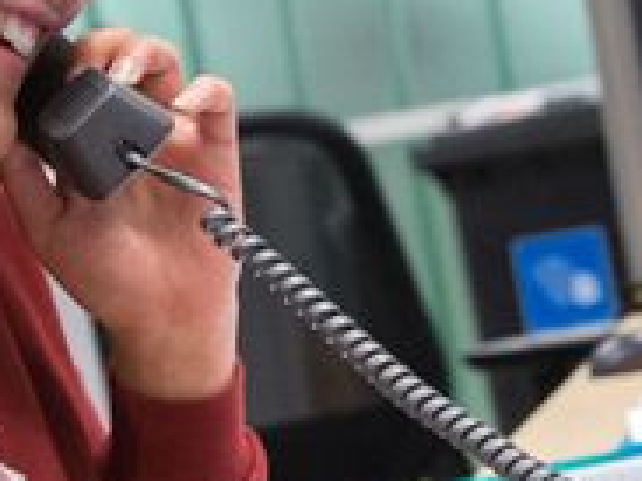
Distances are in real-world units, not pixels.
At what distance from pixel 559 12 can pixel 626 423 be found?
3128 mm

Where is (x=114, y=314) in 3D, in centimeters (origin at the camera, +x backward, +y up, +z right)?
(-119, -3, -10)

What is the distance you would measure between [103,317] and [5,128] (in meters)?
0.21

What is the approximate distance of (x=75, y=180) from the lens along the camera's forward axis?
120 centimetres

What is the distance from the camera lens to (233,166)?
1237 mm

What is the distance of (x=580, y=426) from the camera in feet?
5.70

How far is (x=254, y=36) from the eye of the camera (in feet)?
16.1

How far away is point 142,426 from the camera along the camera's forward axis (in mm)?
1189

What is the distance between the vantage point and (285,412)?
261cm

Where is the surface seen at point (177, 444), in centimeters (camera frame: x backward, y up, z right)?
(-118, -9, -7)

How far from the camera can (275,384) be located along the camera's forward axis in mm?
2622

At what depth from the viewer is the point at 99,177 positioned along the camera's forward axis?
46.8 inches

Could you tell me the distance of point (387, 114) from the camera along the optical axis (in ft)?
15.9

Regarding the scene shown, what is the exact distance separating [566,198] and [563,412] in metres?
1.77

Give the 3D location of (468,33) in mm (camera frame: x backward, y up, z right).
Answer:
(-4795, 389, 274)
